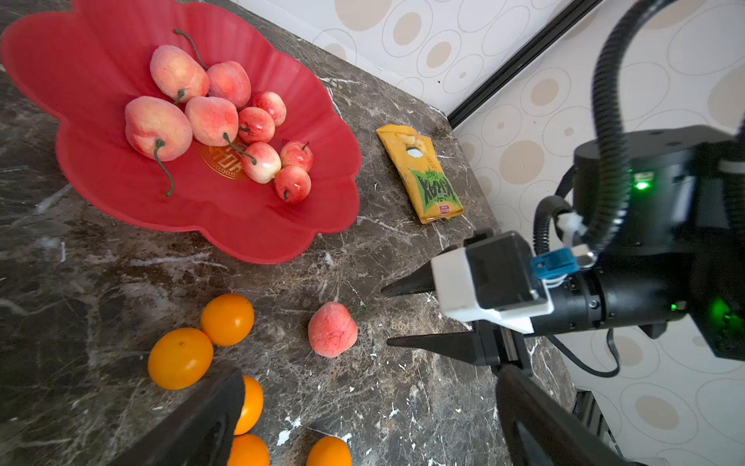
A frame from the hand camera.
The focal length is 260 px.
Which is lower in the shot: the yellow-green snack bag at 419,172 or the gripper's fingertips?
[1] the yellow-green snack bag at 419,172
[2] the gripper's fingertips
2
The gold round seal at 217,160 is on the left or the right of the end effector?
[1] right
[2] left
2
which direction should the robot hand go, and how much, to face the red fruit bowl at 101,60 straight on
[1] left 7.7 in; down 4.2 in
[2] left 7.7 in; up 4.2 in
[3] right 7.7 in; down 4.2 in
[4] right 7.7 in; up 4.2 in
2
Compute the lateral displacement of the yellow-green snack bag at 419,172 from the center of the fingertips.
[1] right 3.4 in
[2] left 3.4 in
1
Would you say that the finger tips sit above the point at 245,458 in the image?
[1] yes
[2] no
1
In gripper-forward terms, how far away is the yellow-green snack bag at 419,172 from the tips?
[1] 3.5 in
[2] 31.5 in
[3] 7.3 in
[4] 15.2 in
4
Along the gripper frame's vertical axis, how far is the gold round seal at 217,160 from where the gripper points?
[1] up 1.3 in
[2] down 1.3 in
1
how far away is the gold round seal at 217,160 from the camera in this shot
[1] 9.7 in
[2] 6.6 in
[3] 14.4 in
1
